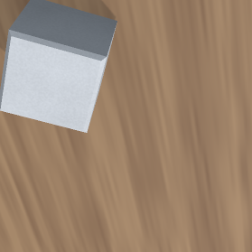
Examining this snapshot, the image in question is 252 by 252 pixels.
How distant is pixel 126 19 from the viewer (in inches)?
7.62

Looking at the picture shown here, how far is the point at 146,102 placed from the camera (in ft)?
0.701

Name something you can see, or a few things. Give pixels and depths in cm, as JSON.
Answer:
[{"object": "block", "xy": [55, 63], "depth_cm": 17.1}]

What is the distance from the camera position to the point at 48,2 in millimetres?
190

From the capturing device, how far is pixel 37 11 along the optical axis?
7.18 inches

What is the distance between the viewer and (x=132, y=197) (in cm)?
24.4

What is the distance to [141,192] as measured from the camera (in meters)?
0.242
